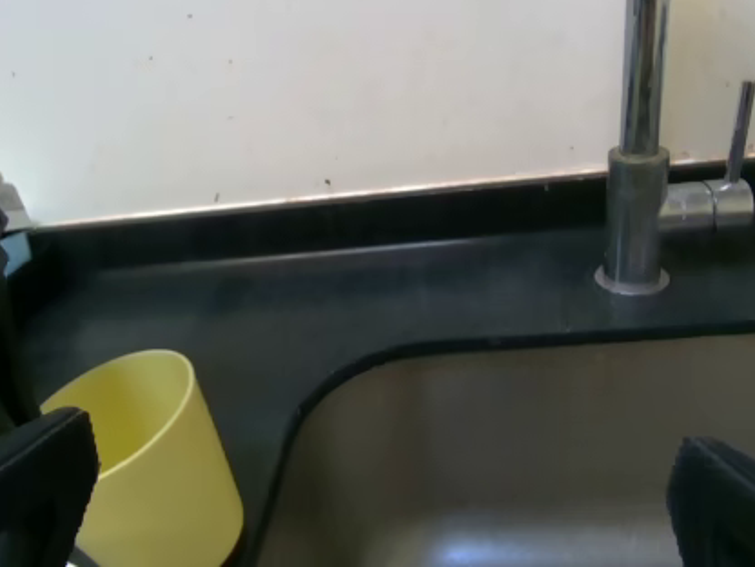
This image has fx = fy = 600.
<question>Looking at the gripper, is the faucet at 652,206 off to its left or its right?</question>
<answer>My answer: right.</answer>
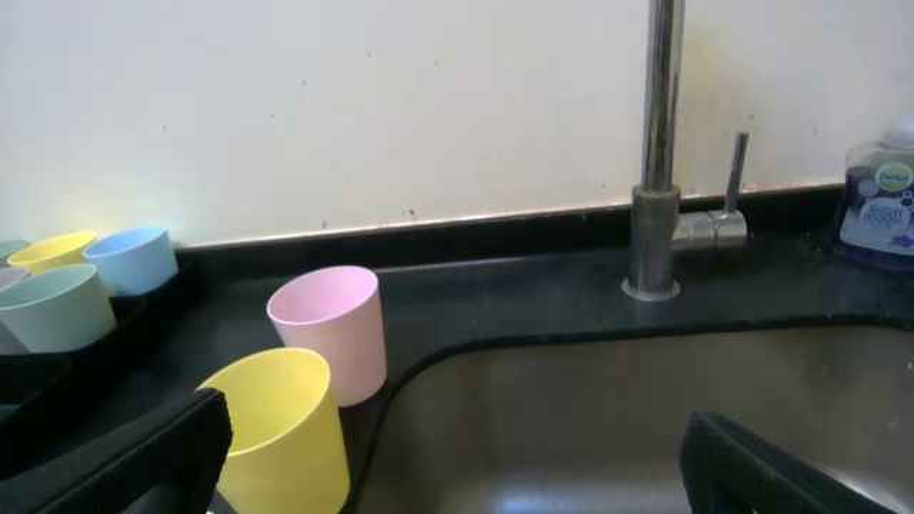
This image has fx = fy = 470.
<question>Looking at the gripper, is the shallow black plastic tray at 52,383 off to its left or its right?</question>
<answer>My answer: left.</answer>
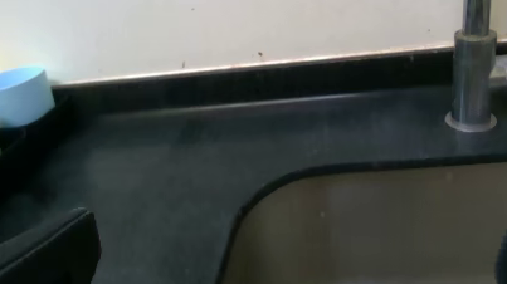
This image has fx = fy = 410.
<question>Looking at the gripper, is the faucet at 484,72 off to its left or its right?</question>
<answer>My answer: right.</answer>
